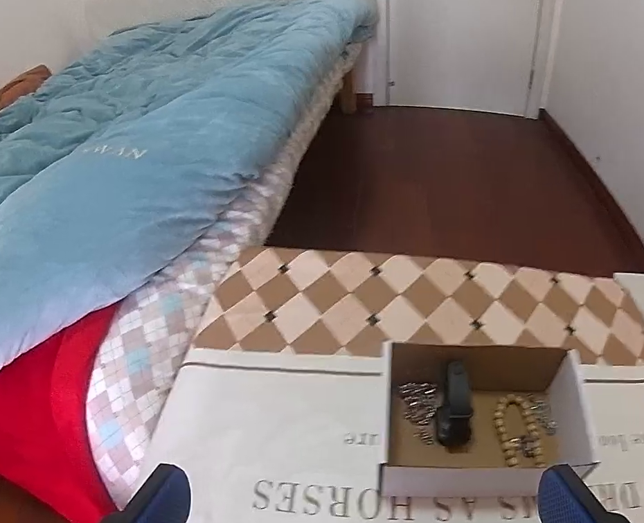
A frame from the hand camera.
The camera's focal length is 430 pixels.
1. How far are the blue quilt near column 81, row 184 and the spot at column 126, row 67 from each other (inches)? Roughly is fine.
48 inches
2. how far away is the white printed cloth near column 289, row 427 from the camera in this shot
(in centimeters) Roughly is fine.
38 centimeters
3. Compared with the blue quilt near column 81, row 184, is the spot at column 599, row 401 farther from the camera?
no
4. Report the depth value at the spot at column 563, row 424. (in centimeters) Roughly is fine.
33 centimeters
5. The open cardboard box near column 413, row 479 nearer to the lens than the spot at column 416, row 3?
yes
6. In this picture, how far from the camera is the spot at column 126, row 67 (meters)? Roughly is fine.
1.39 meters
